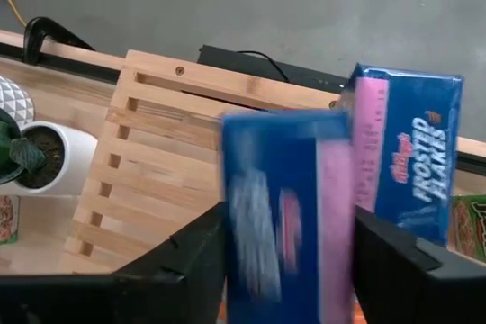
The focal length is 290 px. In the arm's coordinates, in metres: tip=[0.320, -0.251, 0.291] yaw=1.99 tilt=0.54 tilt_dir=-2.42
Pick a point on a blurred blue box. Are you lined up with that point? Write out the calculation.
Blurred blue box: at (286, 216)
Going straight down, the gripper lands at: (287, 211)
Gap right in the image ≈ 0.002 m
Gap up in the image ≈ -0.001 m
Image right, in the arm's axes = (cos(yaw), sin(yaw)) = (cos(1.99), sin(1.99)) = (-0.407, 0.913)
Image up, in the arm's axes = (-sin(yaw), cos(yaw)) = (-0.913, -0.407)
Move = gap right · image right + gap up · image up = 0.002 · (-0.407, 0.913) + (-0.001) · (-0.913, -0.407) = (0.000, 0.002) m
Goal = tip + move = (0.320, -0.251) + (0.000, 0.002) = (0.320, -0.249) m
Distance to move = √(0.000² + 0.002²) = 0.002 m
Lined up (within 0.02 m)? 0.002 < 0.02, so yes
